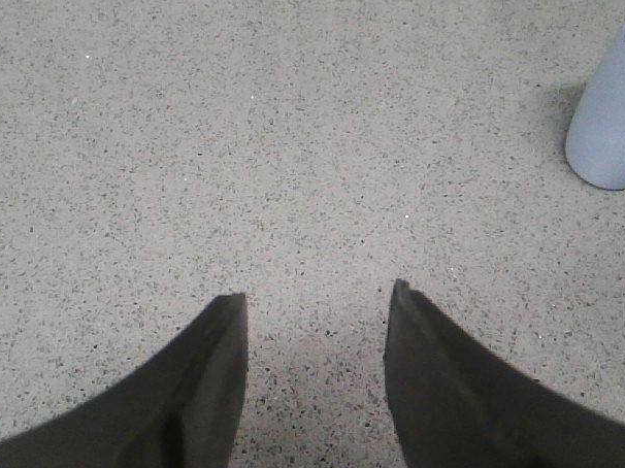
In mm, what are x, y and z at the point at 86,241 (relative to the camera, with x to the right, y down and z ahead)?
(-140, 5, 317)

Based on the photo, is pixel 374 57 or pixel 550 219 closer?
pixel 550 219

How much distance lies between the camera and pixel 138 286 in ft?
1.000

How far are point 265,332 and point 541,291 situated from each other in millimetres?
164

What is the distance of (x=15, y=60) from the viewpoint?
1.253ft

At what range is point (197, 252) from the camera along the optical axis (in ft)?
1.030

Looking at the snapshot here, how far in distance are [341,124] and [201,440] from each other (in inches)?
11.57

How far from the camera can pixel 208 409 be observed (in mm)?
89

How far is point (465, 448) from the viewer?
7.6 centimetres

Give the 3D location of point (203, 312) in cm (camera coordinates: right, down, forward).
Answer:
(-2.3, 1.6, 10.7)

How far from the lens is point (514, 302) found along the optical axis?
29.9cm

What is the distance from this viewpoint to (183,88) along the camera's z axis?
1.213 feet

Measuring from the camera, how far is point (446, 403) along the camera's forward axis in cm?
8.4

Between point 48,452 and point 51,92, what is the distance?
36.8cm

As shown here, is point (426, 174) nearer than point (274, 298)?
No

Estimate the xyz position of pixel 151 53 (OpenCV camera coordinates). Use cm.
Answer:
(-12.4, -13.9, 38.4)

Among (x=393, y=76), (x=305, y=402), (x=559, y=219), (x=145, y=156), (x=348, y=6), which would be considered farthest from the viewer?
(x=348, y=6)

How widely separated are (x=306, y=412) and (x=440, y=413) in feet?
0.659

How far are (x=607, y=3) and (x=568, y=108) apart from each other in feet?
0.405

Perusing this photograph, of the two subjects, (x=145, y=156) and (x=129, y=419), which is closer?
(x=129, y=419)

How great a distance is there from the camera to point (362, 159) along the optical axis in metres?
0.342

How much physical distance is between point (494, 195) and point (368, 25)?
17.3 centimetres

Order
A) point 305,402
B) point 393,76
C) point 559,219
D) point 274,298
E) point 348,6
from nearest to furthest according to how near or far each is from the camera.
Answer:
point 305,402 < point 274,298 < point 559,219 < point 393,76 < point 348,6
